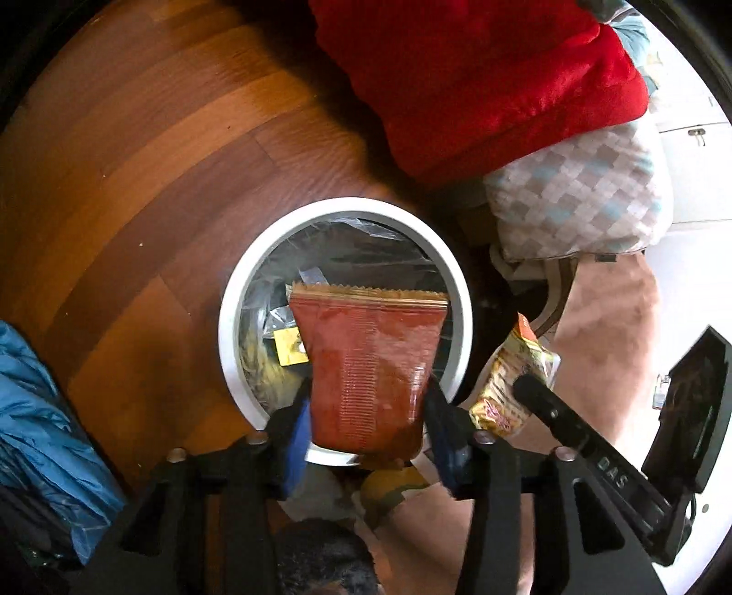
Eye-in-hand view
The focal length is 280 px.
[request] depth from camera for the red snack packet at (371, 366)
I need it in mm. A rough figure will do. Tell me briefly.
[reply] That's 108mm.
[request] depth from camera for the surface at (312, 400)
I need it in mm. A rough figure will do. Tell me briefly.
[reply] That's 112mm.
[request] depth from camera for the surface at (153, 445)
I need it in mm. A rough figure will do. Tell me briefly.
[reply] That's 375mm.
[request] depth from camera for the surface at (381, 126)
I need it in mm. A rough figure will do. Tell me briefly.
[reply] That's 542mm.
